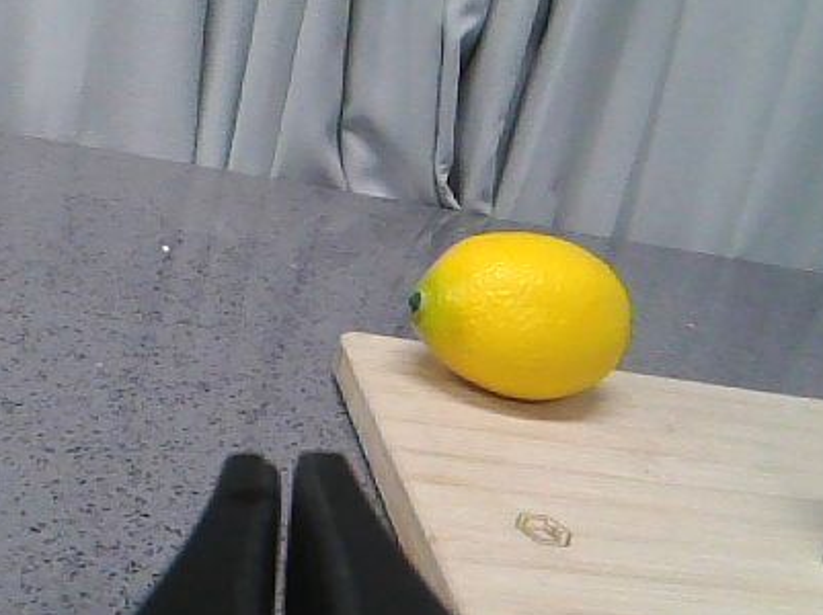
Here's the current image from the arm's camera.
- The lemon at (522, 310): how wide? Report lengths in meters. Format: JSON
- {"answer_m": 0.078}
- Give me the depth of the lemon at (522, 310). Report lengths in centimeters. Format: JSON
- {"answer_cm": 36.8}
